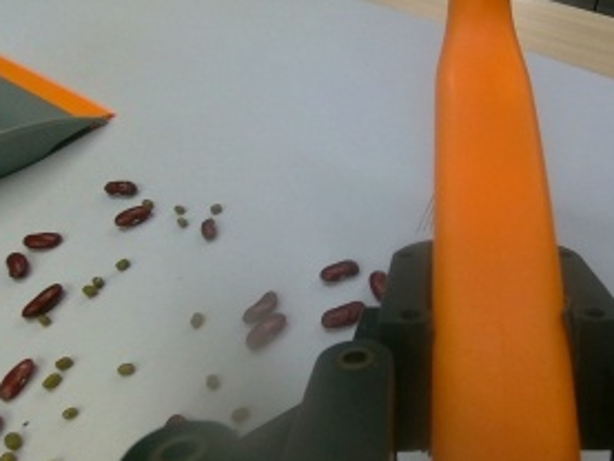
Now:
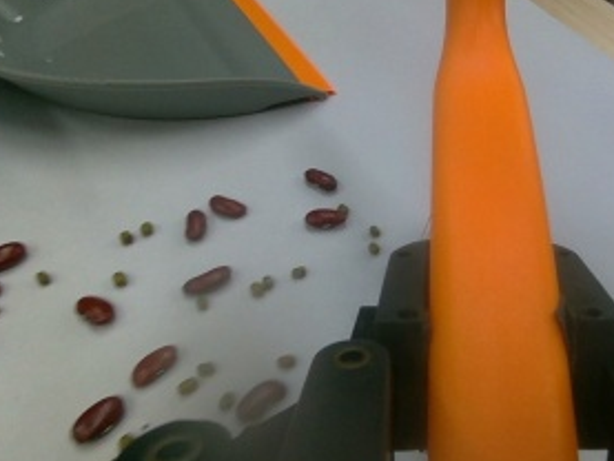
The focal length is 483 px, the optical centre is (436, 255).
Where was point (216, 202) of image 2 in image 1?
[30, 241]
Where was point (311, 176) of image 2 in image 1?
[109, 188]
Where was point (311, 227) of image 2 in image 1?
[122, 227]
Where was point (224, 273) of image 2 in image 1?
[56, 289]
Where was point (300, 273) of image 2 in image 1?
[124, 265]
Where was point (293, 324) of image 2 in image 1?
[130, 303]
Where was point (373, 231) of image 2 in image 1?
[178, 210]
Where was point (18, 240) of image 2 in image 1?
out of view
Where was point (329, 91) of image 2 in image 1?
[107, 115]
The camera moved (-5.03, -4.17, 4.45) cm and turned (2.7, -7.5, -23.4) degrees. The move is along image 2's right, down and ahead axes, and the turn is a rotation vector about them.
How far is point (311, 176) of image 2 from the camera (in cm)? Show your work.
Same point in image 1: (109, 188)
Lens distortion: small
With the camera's turn undone = (109, 188) rotated by (-2.7, 7.5, 23.4) degrees = (239, 112)
Shift in x = 239 - 311 = -72 px
Pixels from centre = 239 - 436 = -197 px
Depth = (focal length · move right - pixels from centre · move ahead) / shift = (483 · (-5.03) - (-197) · 4.45) / (-72) = (-2429.49 - (-876.65)) / (-72) = -1552.84 / (-72) = 21.6 cm
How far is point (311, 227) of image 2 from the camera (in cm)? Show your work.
Same point in image 1: (122, 227)
Lens distortion: small
With the camera's turn undone = (122, 227) rotated by (-2.7, 7.5, 23.4) degrees = (234, 149)
Shift in y = 149 - 227 = -78 px
Pixels from centre = 149 - 255 = -106 px
Depth = (focal length · move down - pixels from centre · move ahead) / shift = (483 · (-4.17) - (-106) · 4.45) / (-78) = (-2014.11 - (-471.7)) / (-78) = -1542.41 / (-78) = 19.8 cm
